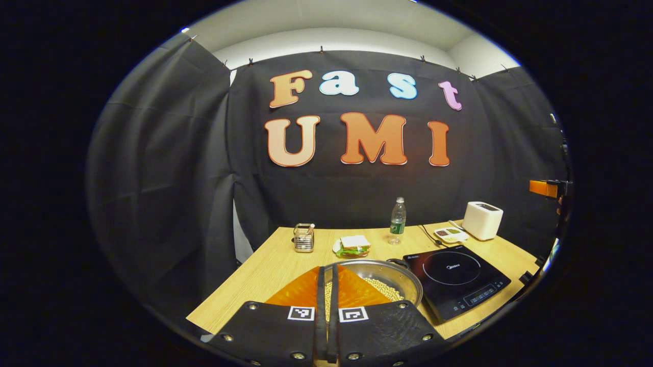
| the spot at (358, 246) camera range (millimetres) | 554 |
| depth at the spot at (281, 120) (millimetres) | 839 |
| the spot at (195, 222) depth (millimetres) | 587 |
| the spot at (256, 203) distance from the spot at (281, 120) (millimetres) | 585 |
| the spot at (217, 112) distance from viewpoint (millimetres) | 719 |
| the spot at (444, 146) distance from lens (millimetres) | 736 |
